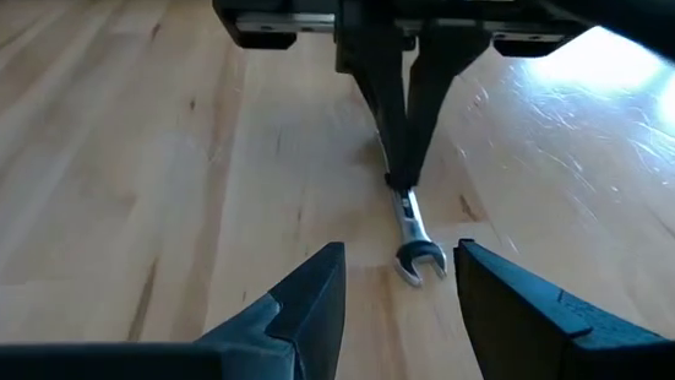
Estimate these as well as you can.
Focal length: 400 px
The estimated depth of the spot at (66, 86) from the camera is 29 centimetres.
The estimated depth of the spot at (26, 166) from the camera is 22 centimetres.
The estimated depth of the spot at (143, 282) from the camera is 17 centimetres.
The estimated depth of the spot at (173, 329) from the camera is 15 centimetres.
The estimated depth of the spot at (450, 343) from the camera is 15 centimetres.
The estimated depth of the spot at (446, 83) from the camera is 19 centimetres.
